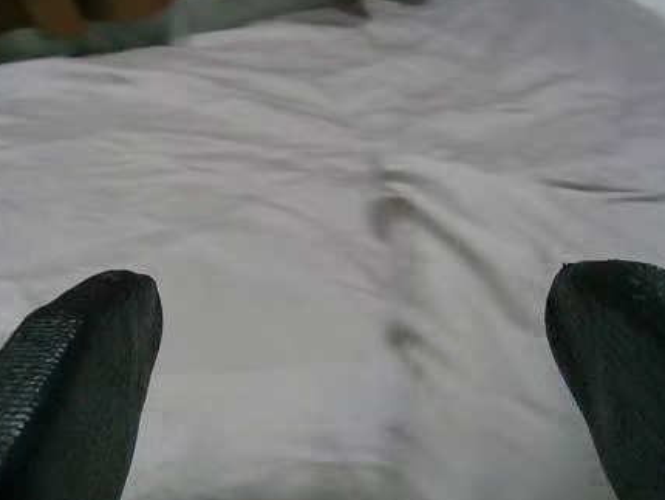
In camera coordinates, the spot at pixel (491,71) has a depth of 88.0 cm.
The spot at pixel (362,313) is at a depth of 54.1 cm.
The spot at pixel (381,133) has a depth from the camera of 81.5 cm.
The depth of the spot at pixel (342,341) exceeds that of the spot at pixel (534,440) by 10.6 cm.
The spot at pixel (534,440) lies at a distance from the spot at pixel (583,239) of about 18.8 cm.
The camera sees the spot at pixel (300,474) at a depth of 46.0 cm.
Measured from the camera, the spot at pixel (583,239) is 52.4 cm away.
